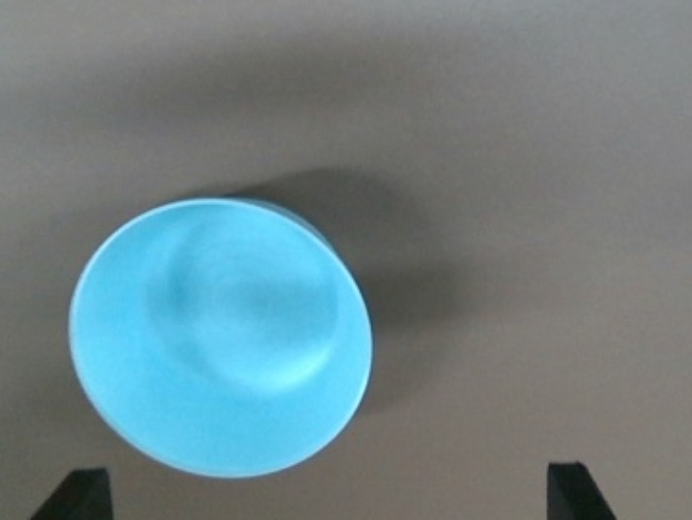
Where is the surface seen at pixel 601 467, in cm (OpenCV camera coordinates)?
(12.1, 9.8, 35.0)

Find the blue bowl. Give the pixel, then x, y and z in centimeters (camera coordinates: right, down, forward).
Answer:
(222, 339), at (-5.6, 3.6, 34.6)

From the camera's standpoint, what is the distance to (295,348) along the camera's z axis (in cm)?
34.2

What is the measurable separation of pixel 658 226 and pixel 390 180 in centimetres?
11.6

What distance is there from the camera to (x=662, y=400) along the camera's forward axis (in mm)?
337

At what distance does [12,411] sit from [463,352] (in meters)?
0.218

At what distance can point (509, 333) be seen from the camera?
0.333 meters

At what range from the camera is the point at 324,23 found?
0.295 meters

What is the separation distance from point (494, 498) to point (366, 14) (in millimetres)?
233

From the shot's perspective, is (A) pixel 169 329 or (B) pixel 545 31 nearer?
(B) pixel 545 31

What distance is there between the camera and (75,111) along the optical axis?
31.6cm

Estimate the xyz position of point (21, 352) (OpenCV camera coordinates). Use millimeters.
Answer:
(-152, 43, 356)

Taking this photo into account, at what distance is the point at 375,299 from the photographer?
33.4 cm

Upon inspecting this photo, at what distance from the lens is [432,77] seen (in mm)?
298

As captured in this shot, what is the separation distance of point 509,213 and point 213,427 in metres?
0.161

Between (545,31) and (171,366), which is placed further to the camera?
(171,366)

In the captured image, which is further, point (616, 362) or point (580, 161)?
point (616, 362)

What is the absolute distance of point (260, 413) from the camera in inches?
13.42
